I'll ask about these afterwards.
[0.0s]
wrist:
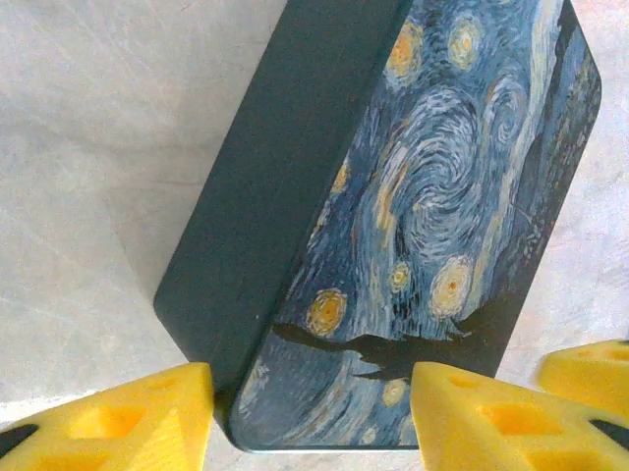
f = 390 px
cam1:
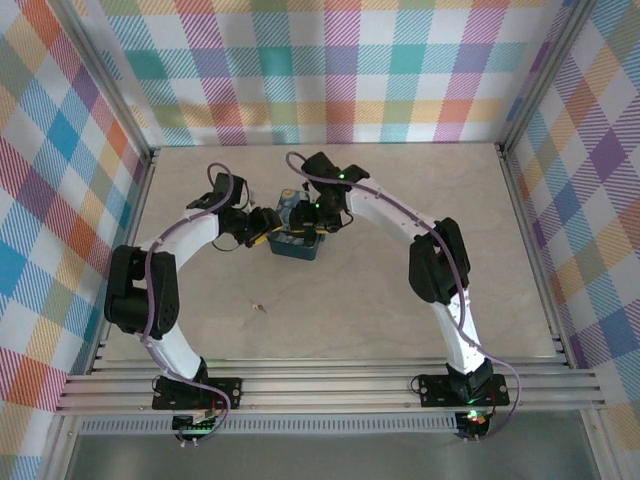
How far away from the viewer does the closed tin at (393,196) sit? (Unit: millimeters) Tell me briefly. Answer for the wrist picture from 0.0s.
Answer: Its depth is about 105 millimeters.
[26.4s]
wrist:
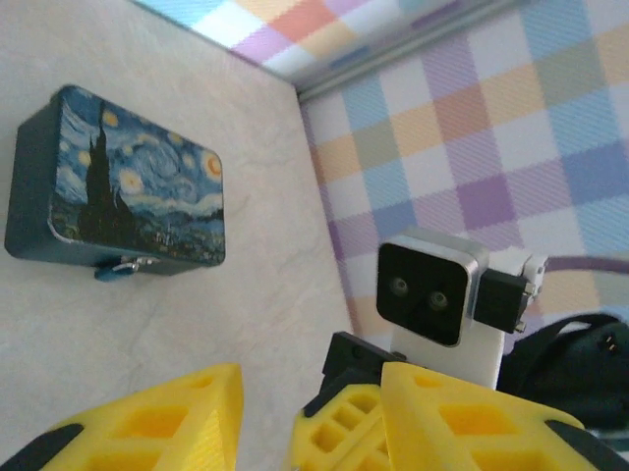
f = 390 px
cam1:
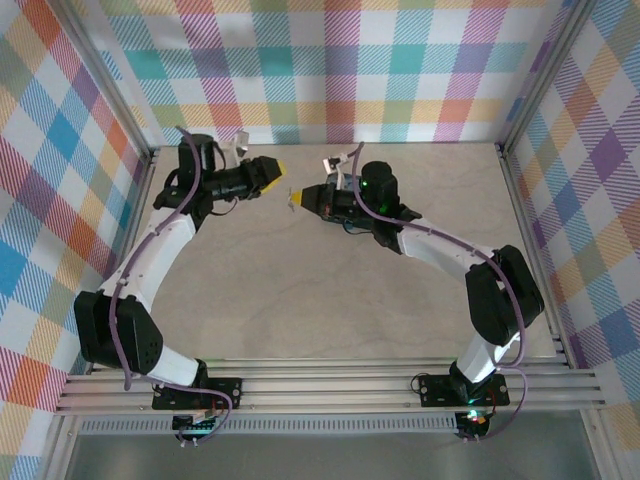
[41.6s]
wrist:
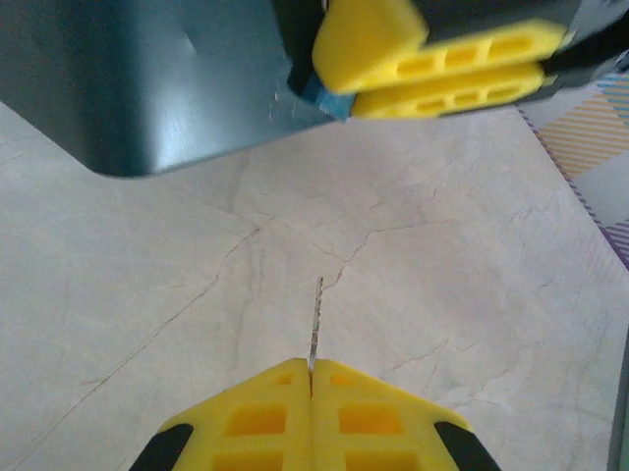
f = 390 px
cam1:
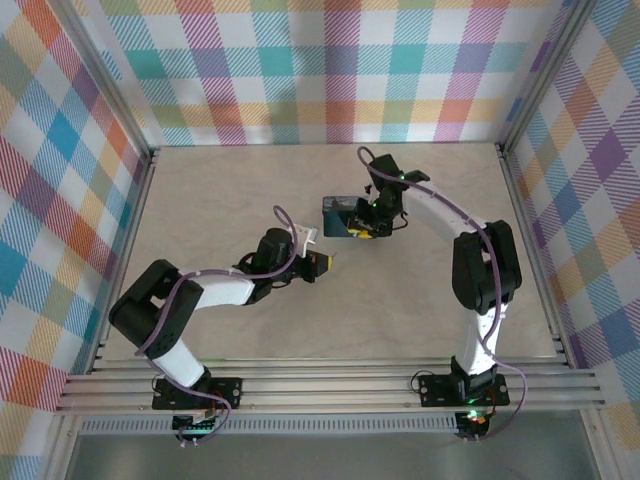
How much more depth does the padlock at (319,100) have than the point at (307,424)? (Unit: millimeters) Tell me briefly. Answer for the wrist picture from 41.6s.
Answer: by 61 millimeters
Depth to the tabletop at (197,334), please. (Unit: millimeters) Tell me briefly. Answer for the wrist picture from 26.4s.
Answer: 443 millimeters from the camera.
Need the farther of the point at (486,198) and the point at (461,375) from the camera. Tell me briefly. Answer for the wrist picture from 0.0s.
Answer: The point at (486,198) is deeper.
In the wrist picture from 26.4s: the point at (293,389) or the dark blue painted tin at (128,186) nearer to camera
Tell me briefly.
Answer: That's the dark blue painted tin at (128,186).
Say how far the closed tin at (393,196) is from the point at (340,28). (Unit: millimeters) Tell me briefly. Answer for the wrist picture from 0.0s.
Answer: Looks like 52 millimeters.
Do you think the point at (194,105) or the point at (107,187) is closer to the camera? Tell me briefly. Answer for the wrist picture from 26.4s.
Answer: Pretty sure it's the point at (107,187).
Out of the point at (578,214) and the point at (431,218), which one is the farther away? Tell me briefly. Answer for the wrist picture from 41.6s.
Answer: Farther: the point at (578,214)
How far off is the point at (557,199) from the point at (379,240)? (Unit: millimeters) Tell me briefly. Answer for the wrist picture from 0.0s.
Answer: I'd say 110 millimeters.
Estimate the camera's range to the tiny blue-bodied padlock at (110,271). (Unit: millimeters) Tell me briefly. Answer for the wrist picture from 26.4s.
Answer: Roughly 346 millimeters.
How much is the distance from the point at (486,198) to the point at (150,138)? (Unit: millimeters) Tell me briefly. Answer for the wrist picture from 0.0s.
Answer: Approximately 119 millimeters.
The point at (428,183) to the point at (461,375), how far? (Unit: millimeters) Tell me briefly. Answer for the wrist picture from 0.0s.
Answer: Close to 55 millimeters.
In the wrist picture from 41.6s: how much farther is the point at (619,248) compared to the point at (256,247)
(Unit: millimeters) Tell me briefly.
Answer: Around 370 millimeters, I think.
